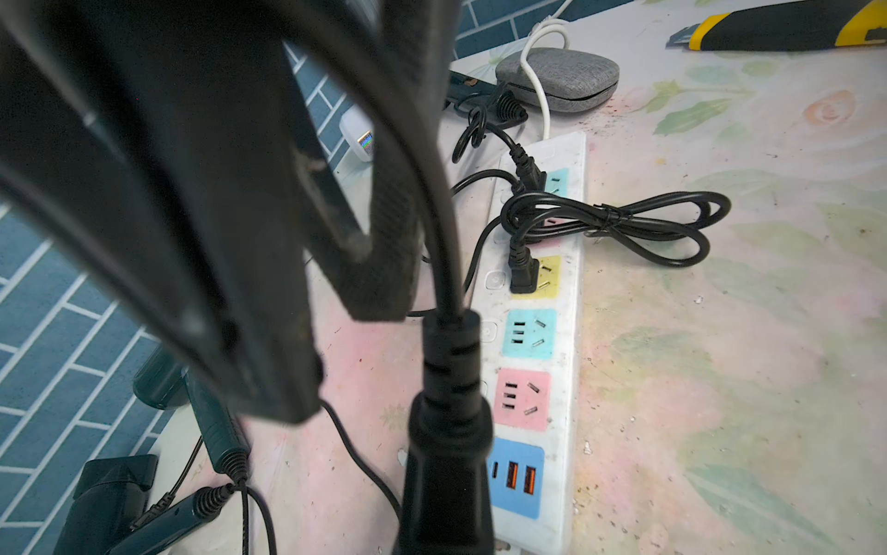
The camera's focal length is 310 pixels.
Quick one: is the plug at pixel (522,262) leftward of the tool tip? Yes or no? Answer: no
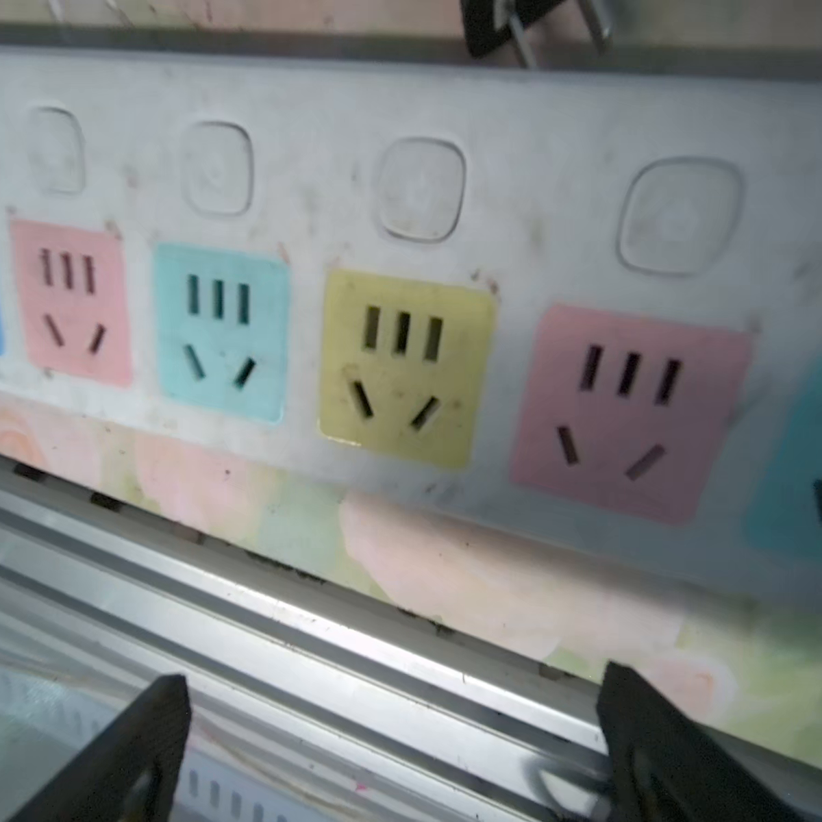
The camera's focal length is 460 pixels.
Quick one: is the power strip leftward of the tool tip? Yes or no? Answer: no
